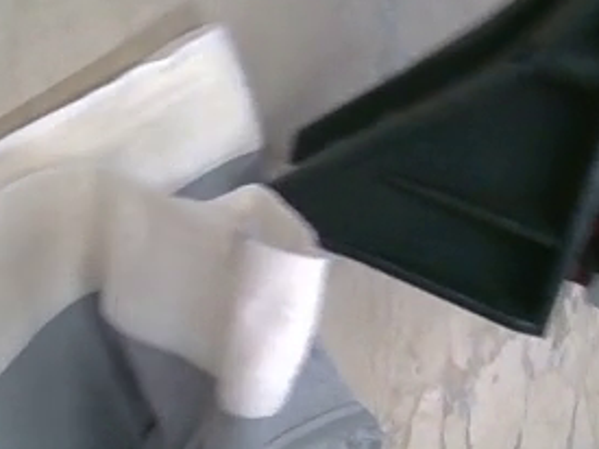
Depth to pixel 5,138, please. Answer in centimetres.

roughly 22.0 cm

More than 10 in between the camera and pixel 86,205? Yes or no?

no

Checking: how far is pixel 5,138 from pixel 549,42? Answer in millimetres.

roughly 125 mm

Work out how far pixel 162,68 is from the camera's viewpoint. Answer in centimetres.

roughly 25.8 cm

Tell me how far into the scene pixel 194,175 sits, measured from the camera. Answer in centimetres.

roughly 26.5 cm

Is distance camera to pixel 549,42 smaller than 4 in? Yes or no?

no

